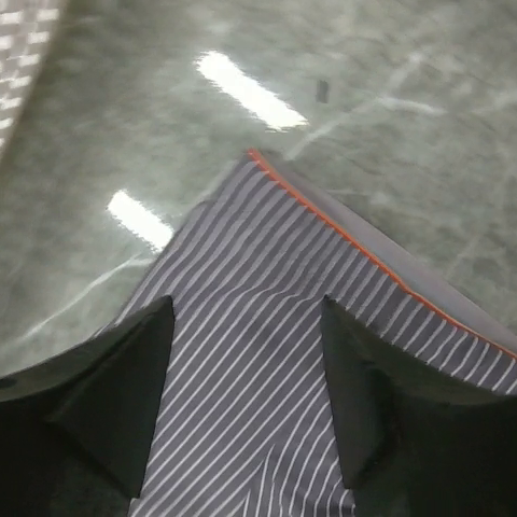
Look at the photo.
**Estimate the distance from the camera to the grey striped underwear. A rough figure will do.**
Roughly 0.22 meters.

